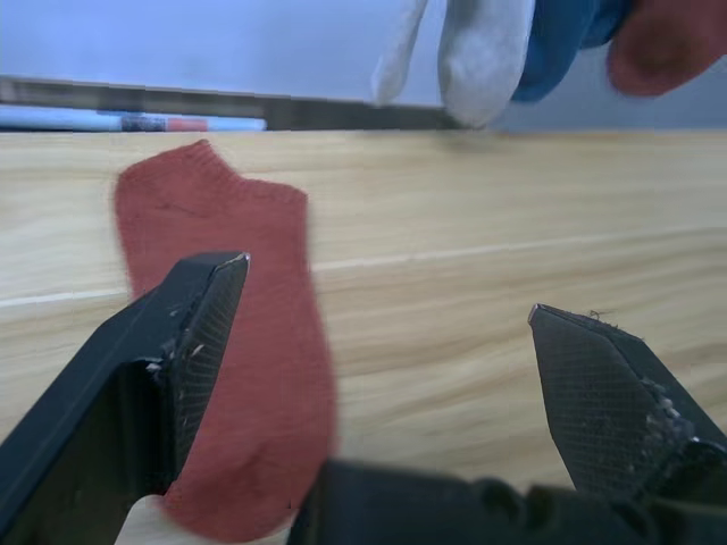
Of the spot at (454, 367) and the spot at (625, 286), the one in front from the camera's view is the spot at (454, 367).
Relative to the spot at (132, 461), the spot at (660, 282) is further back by 8 in.
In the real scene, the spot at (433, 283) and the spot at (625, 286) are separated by 5 in, point to point.
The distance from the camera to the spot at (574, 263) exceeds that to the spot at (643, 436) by 8 in.
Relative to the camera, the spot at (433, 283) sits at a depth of 10 in.
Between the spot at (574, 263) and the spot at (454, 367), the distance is 4 in.
